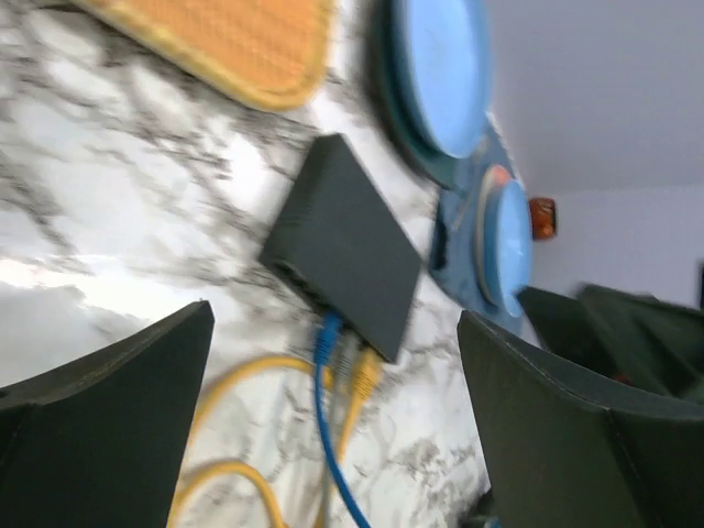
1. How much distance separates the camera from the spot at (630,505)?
Roughly 6.0cm
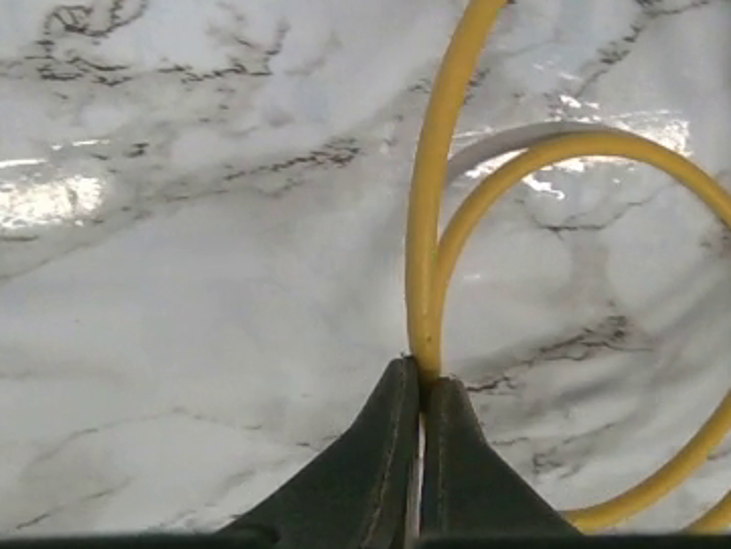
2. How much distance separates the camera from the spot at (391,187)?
Roughly 19.7cm
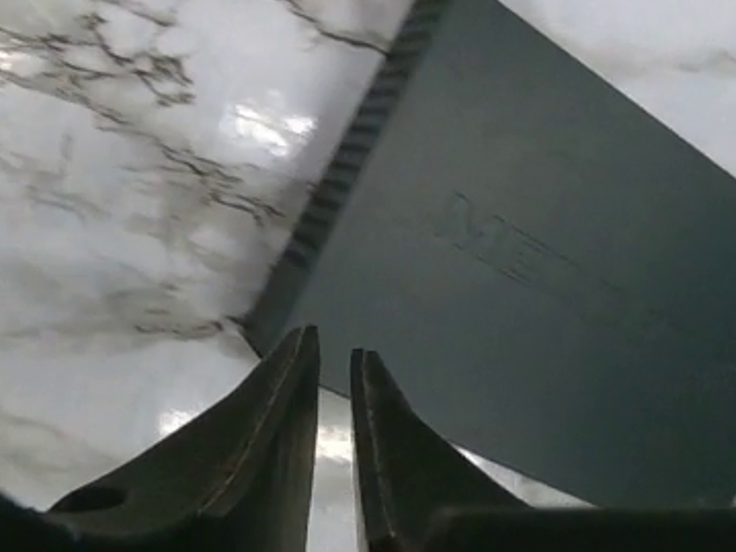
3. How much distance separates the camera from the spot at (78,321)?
Roughly 18.9cm
